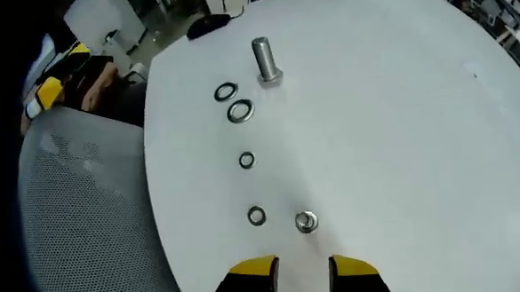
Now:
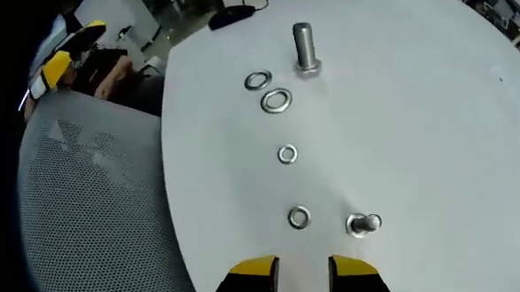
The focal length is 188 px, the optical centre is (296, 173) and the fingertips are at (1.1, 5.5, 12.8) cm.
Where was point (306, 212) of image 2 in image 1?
[263, 210]
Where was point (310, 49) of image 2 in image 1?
[270, 61]
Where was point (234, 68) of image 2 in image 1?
[206, 79]
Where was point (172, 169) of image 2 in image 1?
[154, 175]
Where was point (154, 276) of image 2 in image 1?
[140, 276]
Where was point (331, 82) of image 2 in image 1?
[293, 90]
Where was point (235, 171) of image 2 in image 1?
[205, 176]
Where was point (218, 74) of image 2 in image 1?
[192, 86]
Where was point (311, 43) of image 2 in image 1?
[270, 55]
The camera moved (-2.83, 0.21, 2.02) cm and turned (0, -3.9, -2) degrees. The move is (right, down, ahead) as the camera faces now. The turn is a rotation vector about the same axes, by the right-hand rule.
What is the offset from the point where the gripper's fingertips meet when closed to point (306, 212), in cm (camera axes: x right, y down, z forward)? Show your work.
In image 1: (263, 210)
Lens distortion: small
Corrected for the turn = (263, 210) rotated by (0, 3.9, 2) degrees = (275, 209)
Shift in x = 275 - 306 = -31 px
Pixels from centre = 275 - 296 = -21 px
Depth = (focal length · move right - pixels from centre · move ahead) / shift = (188 · (-2.83) - (-21) · 2.02) / (-31) = (-532.04 - (-42.42)) / (-31) = -489.62 / (-31) = 15.8 cm
Right of the camera = (x - centre x) · depth / focal length = (306 - 296) · 15.8 / 188 = 0.8 cm
Down from the camera = (y - centre y) · depth / focal length = (212 - 173) · 15.8 / 188 = 3.3 cm
Offset = (right, down, depth) - fingertips = (0.8, 3.3, 15.8) - (1.1, 5.5, 12.8) = (-0.3, -2.2, 3.0) cm
Between the fingers? no
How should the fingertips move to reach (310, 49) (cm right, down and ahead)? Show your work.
In image 1: (270, 61)
Lens distortion: too large to triangulate
Depth by eye ≈ 16.8 cm
Right of the camera ≈ 1.5 cm
Down from the camera ≈ -13.3 cm
Offset = (right, down, depth) - fingertips = (1.5, -13.3, 16.8) - (1.1, 5.5, 12.8) = (0.4, -18.8, 4.0) cm
Between the fingers? no
